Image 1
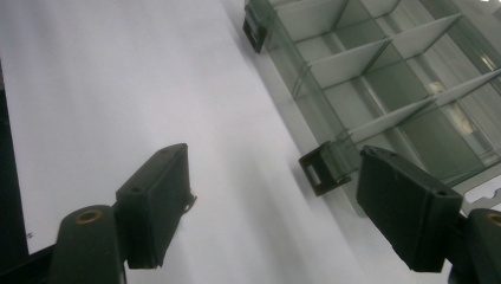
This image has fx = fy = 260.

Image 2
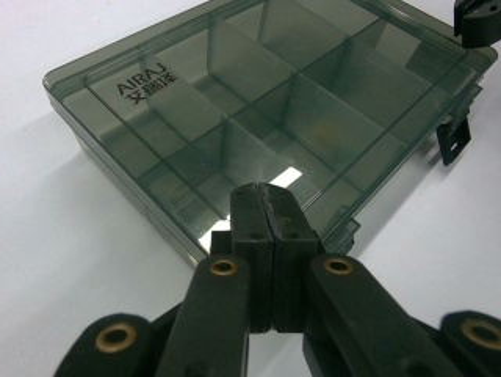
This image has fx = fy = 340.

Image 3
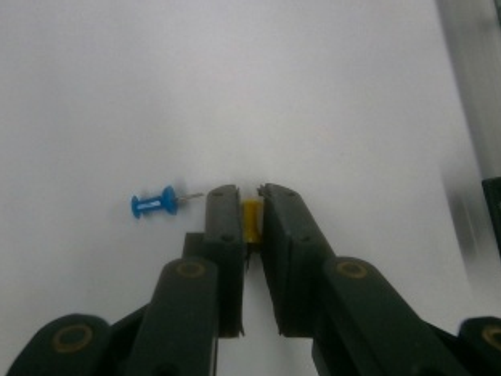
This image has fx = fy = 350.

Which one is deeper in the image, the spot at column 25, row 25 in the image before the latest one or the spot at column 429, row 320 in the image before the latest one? The spot at column 25, row 25 in the image before the latest one.
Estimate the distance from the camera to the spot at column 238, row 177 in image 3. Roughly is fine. It's about 11cm away.
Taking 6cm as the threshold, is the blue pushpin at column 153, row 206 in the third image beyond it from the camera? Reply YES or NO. YES
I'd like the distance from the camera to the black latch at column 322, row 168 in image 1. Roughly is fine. The camera is 16cm from the black latch at column 322, row 168 in image 1.
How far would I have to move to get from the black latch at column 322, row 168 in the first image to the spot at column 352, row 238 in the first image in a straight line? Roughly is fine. approx 5cm
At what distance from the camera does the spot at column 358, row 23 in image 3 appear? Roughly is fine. 11cm from the camera.
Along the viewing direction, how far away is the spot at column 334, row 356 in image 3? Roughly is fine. It's 7cm away.
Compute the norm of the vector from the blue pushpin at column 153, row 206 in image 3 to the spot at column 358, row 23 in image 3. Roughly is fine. Just about 9cm.
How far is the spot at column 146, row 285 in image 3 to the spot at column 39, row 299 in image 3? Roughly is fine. The distance is about 4cm.
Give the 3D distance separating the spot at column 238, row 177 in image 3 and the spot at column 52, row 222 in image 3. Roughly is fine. It comes to 6cm.
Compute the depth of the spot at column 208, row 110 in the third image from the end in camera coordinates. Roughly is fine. The spot at column 208, row 110 in the third image from the end sits about 19cm away.
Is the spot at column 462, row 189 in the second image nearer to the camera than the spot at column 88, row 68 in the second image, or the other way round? Looks like the spot at column 88, row 68 in the second image.
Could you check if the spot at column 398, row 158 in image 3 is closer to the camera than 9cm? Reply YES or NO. NO
